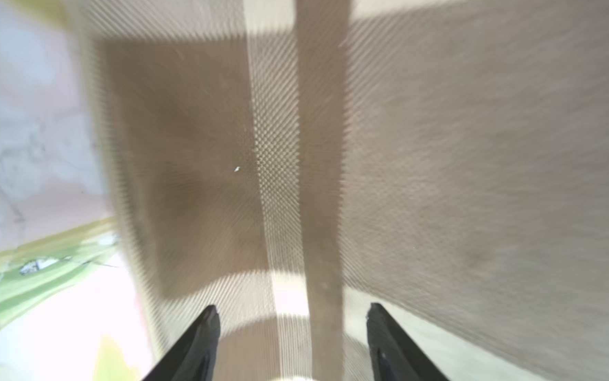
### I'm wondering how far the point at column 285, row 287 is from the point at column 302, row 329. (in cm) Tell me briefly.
About 2.8 centimetres.

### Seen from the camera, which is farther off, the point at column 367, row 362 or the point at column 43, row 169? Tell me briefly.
Farther: the point at column 367, row 362

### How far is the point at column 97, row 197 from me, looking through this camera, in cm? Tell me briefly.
12.2 centimetres.

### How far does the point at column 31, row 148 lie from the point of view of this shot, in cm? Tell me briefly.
Around 10.6 centimetres.

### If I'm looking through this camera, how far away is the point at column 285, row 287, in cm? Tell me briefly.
14.5 centimetres, roughly.

